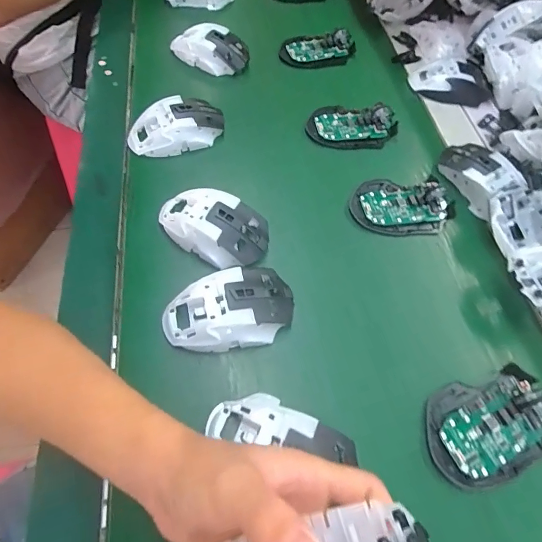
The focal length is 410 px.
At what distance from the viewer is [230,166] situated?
19.19 inches

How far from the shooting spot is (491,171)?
0.46 metres

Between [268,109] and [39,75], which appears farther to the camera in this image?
[39,75]

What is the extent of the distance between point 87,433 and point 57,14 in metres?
0.68

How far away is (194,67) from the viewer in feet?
1.80

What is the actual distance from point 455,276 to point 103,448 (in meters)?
0.37

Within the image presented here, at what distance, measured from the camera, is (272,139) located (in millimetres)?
507

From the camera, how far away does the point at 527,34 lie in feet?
1.82

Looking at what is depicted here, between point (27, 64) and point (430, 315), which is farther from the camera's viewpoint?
point (27, 64)

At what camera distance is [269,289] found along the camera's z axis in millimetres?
378

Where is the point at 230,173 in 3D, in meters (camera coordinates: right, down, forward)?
(-0.050, -0.119, 0.484)

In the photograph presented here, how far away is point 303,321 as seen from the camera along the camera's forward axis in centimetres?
45.3

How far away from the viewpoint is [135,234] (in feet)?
1.37

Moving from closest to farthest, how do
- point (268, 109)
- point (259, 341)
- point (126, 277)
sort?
point (259, 341)
point (126, 277)
point (268, 109)

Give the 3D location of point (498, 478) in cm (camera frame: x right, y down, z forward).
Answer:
(17.7, 15.9, 35.8)

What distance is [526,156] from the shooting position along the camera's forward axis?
484 millimetres

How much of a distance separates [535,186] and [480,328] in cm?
16.2

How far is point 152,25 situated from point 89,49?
147 mm

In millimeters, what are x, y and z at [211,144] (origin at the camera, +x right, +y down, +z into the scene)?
(-72, -153, 476)

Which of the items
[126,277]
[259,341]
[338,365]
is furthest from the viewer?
[338,365]

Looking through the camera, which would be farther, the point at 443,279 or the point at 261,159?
the point at 261,159

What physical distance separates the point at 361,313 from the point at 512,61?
39.6 centimetres

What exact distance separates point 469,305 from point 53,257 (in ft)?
4.10
